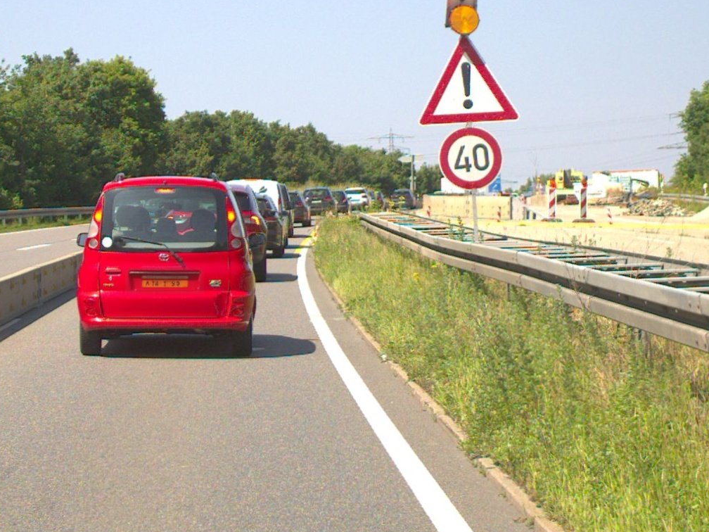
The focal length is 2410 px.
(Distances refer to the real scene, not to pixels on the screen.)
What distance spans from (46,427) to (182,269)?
6026mm

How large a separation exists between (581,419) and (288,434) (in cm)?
220

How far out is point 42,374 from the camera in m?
20.1

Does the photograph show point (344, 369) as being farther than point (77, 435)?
Yes

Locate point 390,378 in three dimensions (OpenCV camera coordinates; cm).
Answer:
(29, 91, 1973)

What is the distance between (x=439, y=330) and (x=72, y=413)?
4972 millimetres

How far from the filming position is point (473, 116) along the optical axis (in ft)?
91.4

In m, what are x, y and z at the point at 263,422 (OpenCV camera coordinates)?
(-0.61, 1.04, 16.11)

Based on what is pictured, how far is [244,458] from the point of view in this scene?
14.0 meters

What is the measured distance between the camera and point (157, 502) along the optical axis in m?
12.0

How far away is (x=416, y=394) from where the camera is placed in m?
18.6

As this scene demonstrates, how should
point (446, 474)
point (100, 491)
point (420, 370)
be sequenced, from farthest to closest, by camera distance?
point (420, 370), point (446, 474), point (100, 491)

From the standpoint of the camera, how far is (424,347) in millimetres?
20830

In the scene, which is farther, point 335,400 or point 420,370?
point 420,370

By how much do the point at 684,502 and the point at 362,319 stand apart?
1883 centimetres

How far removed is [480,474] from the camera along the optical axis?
13294 millimetres

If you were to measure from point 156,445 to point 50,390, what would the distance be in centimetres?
439

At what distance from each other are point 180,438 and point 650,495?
506cm

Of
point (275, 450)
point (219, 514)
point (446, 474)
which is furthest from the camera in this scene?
point (275, 450)

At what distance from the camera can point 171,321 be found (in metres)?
21.7

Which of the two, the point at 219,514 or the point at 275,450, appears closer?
the point at 219,514

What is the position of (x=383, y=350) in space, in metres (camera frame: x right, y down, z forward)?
(0.28, 0.81, 23.41)

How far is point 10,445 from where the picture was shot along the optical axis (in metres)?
14.6
